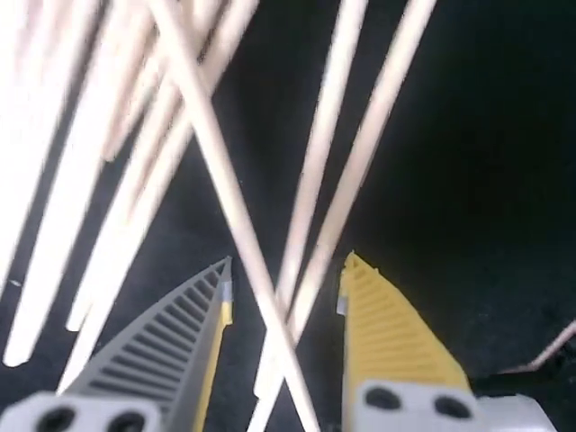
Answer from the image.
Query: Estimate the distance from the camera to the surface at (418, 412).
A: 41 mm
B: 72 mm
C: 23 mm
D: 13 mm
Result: B
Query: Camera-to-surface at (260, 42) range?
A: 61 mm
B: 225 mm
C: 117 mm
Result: C
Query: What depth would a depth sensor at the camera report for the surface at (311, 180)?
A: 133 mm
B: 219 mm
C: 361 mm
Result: A
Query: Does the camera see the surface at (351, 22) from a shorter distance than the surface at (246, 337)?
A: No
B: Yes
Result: B
